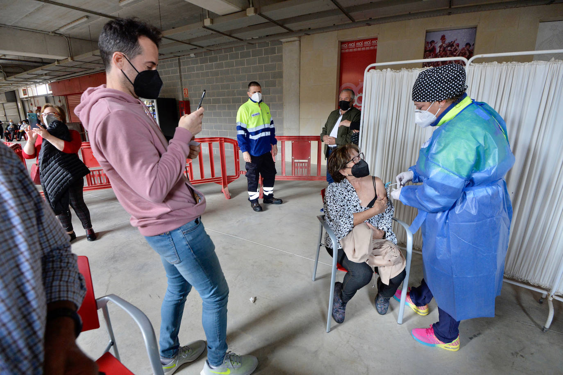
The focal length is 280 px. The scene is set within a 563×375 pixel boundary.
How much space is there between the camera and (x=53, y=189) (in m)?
2.76

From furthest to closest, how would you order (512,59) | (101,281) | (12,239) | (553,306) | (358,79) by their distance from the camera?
(358,79) > (512,59) > (101,281) > (553,306) > (12,239)

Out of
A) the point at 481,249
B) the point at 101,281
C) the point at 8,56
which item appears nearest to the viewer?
the point at 481,249

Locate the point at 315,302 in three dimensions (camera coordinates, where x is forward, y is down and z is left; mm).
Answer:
(2133, 887, -260)

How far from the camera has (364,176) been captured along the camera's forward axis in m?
1.83

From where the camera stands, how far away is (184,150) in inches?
40.6

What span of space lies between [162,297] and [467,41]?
624 cm

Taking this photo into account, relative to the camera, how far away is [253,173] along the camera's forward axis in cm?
396

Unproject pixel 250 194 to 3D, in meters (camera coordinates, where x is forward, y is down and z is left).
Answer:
(4.00, 0.10, 0.44)

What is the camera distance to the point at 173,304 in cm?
142

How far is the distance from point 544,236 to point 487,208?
3.73 ft

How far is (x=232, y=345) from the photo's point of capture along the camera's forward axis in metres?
1.75

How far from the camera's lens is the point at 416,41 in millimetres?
5254

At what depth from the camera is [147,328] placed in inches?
36.3

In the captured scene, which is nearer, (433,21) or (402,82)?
(402,82)

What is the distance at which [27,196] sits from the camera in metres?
0.51

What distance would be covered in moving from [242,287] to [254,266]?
32 cm

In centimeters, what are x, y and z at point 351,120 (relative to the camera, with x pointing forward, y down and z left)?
(349, -84, -88)

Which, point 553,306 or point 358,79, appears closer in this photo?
point 553,306

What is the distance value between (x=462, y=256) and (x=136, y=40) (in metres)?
1.80

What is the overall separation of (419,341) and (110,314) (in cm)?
214

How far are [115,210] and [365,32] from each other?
5.73 meters

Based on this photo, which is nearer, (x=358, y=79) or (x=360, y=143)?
(x=360, y=143)
